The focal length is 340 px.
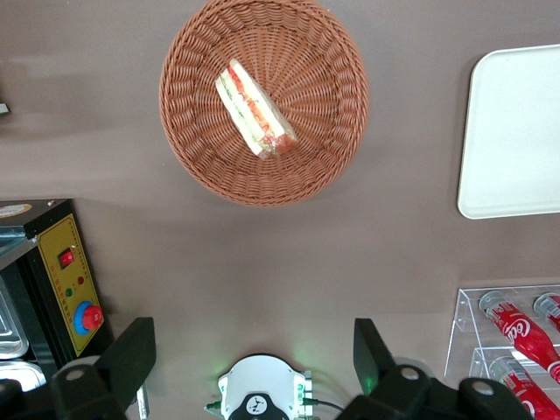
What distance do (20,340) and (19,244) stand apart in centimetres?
18.6

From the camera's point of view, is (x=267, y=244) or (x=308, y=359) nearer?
(x=267, y=244)

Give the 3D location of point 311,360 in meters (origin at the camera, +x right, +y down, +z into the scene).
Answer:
(0.063, 0.311, 0.722)

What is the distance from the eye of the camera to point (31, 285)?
19.80 inches

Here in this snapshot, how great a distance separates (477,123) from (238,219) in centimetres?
41.9

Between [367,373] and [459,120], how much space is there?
1.710ft

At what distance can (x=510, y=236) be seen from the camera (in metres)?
0.609

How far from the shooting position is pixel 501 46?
49.3 centimetres

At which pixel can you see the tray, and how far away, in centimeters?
(516,131), 53.8 centimeters

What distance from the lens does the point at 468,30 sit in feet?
1.589

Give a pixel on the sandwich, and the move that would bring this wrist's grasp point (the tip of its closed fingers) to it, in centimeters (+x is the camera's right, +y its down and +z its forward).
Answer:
(255,108), offset (-2.3, -18.8, 27.2)

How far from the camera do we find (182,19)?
48.2 centimetres

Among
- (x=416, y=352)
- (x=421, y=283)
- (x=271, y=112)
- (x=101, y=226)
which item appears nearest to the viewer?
(x=271, y=112)

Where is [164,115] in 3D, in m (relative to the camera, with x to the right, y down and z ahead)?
(-0.168, -0.141, 0.480)

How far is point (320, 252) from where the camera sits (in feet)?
2.044

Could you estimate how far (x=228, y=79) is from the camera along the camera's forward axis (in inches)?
18.46

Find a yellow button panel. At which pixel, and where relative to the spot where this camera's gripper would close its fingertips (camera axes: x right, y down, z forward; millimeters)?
[71,290], offset (-346, 76, 409)

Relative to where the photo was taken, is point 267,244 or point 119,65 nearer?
point 119,65

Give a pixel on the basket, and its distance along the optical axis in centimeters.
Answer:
(193, 153), 51.6 centimeters

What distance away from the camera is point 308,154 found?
0.541m

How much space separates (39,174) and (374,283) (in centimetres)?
62.5
